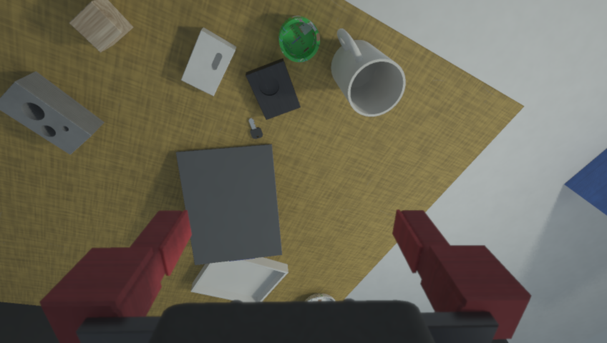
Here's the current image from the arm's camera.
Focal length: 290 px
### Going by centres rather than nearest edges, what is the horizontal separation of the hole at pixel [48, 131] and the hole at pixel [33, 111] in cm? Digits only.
3.1

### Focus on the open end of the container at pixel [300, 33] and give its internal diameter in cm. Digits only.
4.8

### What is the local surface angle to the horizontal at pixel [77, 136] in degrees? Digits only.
0

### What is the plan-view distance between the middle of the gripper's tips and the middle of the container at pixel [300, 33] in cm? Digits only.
4.7

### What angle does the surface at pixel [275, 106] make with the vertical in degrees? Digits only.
90

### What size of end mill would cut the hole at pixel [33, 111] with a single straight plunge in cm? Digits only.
2.6

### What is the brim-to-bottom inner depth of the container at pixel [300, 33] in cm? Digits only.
2.0

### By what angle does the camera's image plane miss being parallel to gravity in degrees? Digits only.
53

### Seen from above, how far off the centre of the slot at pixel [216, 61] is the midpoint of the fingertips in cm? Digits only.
7.8

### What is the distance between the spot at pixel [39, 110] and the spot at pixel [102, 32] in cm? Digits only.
17.3

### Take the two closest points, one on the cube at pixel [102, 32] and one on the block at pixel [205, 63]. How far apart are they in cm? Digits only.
7.8

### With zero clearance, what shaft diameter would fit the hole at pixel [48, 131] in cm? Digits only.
1.9

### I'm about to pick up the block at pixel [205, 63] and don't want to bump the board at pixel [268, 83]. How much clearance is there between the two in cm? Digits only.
2.8

